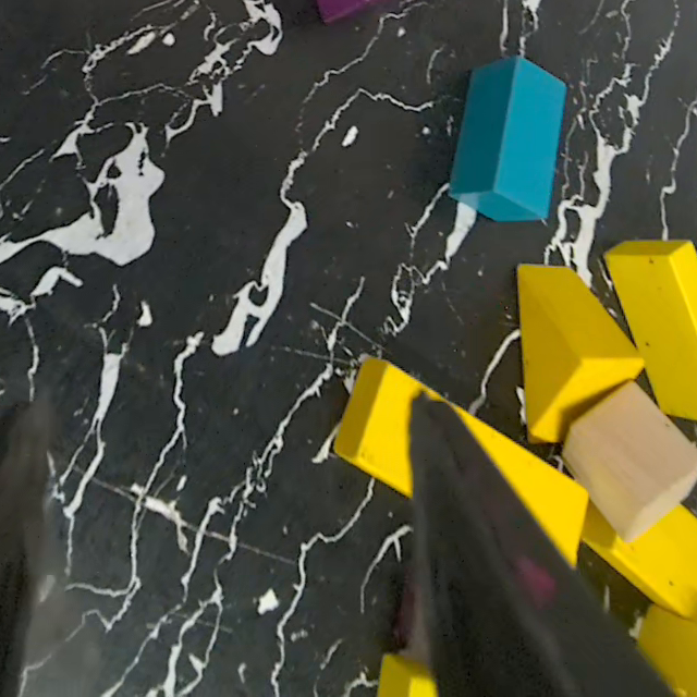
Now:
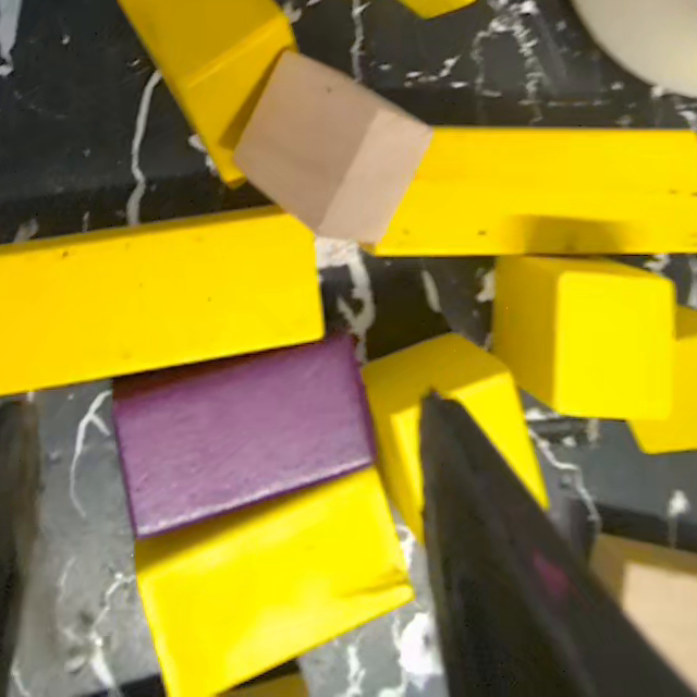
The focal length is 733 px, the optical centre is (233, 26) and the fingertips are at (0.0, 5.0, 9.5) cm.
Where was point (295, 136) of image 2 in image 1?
[643, 446]
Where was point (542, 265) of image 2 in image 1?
out of view
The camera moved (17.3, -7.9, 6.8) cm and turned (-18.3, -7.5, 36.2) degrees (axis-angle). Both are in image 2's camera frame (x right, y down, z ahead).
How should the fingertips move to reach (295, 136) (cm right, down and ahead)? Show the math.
In image 1: (643, 446)
Lens distortion: small
Without the rotation = (643, 446) rotated by (18.3, 7.5, -36.2) degrees = (850, -133)
Shift in x = 850 - 295 = 555 px
Pixels from centre = 850 - 233 = 617 px
Depth = (focal length * move right - pixels from centre * move ahead) / shift = (733 * 17.3 - 617 * 6.8) / 555 = (12680.9 - 4195.6) / 555 = 8485.3 / 555 = 15.3 cm
Right of the camera = (x - centre x) * depth / focal length = (295 - 233) * 15.3 / 733 = 1.3 cm
Down from the camera = (y - centre y) * depth / focal length = (136 - 26) * 15.3 / 733 = 2.3 cm
From the fingertips = (right, down, depth) - fingertips = (1.3, 2.3, 15.3) - (0.0, 5.0, 9.5) = (1.3, -2.7, 5.8) cm
Between the fingers? no
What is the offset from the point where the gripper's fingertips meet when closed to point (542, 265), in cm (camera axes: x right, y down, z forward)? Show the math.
In image 1: out of view, so can't triangulate
Depth by eye ~ 17.6 cm
Right of the camera ~ 7.5 cm
Down from the camera ~ 5.4 cm
From the fingertips = (right, down, depth) - fingertips = (7.5, 5.4, 17.6) - (0.0, 5.0, 9.5) = (7.5, 0.4, 8.1) cm
Between the fingers? no
